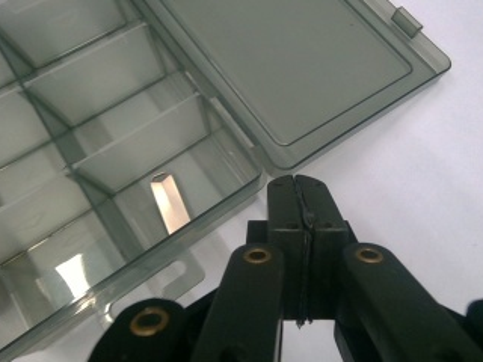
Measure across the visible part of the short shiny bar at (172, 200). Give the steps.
Real size ≈ 1.2 cm
Endpoints: (159, 206), (181, 197)
Size in the image = √((181 − 159)² + (206 − 197)²) = 24 px
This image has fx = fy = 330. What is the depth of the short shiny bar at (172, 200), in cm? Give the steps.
Distance from the camera = focal length × real size ÷ size in the image = 330 × 1.2 ÷ 24 = 16.5 cm
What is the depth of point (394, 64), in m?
0.205
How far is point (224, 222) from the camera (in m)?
0.170
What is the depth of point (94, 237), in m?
0.165
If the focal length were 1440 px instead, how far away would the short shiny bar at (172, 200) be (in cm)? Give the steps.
Distance from the camera = focal length × real size ÷ size in the image = 1440 × 1.2 ÷ 24 = 72.0 cm
